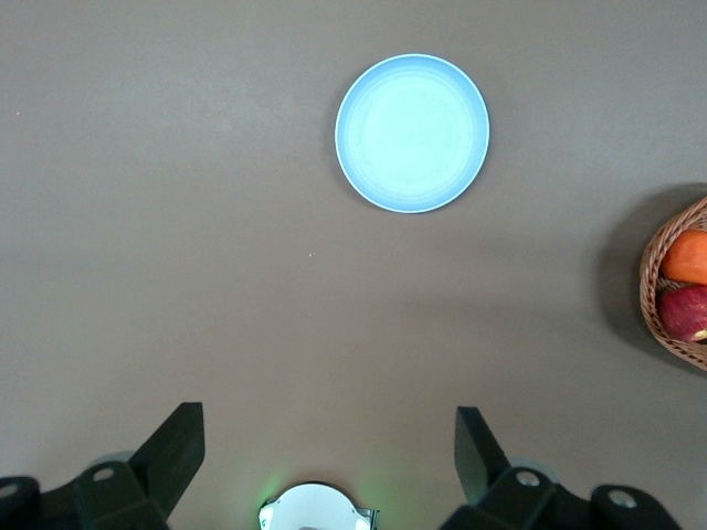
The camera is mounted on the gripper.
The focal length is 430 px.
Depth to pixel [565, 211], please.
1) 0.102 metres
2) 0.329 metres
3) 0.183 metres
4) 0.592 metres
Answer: 4)
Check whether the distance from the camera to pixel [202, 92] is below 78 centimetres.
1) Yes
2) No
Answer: 1)
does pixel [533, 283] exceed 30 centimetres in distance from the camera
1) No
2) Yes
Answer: 2)
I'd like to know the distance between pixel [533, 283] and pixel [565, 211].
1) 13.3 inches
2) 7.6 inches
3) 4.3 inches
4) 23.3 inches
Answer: 3)
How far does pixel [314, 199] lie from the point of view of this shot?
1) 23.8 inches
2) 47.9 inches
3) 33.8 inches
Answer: 1)
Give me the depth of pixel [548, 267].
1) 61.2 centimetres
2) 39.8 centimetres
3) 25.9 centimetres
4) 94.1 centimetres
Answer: 1)
